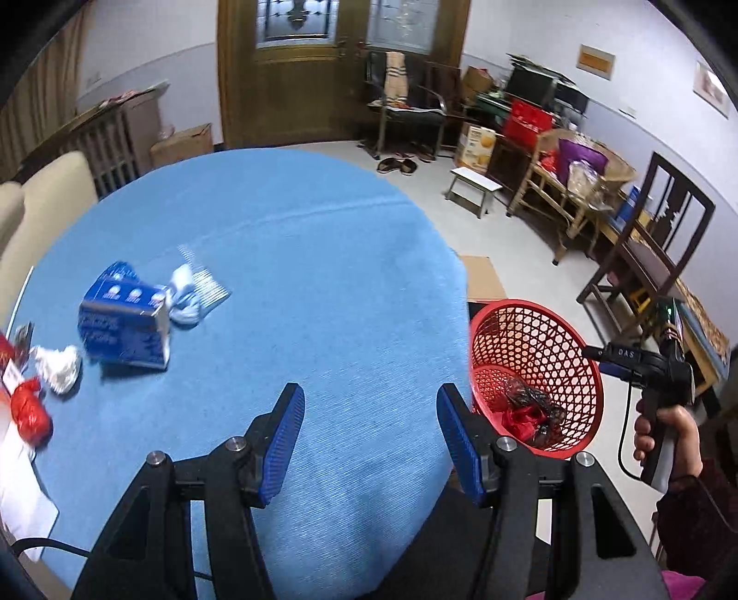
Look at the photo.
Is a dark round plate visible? No.
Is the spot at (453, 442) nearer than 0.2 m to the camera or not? Yes.
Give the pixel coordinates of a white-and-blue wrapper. (189, 301)
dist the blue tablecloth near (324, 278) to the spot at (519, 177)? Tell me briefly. About 1.928 m, straight-line.
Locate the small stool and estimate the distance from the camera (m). (475, 185), 1.515 m
